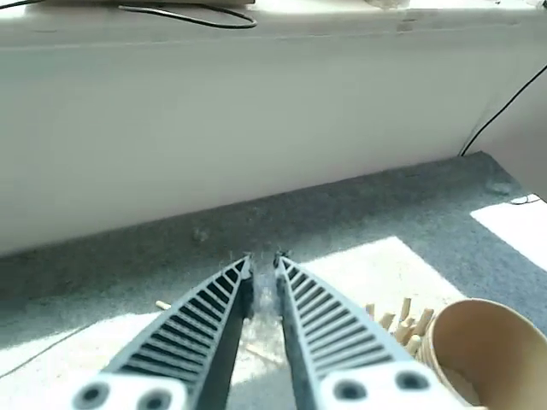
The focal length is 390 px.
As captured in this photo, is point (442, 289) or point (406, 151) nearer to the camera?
point (442, 289)

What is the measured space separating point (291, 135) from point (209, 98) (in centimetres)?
12.9

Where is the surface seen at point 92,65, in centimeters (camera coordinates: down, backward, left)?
(-11.9, -33.2, 15.5)

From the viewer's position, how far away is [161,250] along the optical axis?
479mm

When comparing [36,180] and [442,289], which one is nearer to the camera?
[36,180]

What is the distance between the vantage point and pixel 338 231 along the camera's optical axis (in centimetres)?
52.9

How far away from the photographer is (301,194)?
0.58 m

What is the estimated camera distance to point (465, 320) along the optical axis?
255 mm

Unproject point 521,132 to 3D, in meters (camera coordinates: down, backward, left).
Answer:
(-0.132, -0.705, -0.451)

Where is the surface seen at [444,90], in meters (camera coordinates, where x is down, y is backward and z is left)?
(-0.160, -0.544, -0.240)

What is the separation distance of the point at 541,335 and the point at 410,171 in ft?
1.46

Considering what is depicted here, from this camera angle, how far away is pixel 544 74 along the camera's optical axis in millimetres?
606

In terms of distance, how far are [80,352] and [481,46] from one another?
0.59 m

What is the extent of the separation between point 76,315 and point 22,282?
7.9 centimetres

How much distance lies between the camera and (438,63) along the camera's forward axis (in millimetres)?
498

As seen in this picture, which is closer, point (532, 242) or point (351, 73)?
point (351, 73)

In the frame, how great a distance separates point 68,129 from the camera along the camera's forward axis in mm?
369

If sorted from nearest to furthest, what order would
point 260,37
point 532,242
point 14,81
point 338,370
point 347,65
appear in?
point 338,370 < point 14,81 < point 260,37 < point 347,65 < point 532,242

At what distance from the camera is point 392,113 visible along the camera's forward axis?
53.6cm

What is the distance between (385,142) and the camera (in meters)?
0.58

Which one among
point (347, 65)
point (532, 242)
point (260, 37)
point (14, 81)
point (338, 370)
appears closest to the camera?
point (338, 370)

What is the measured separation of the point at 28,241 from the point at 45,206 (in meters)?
0.06

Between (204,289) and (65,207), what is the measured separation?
0.40 meters
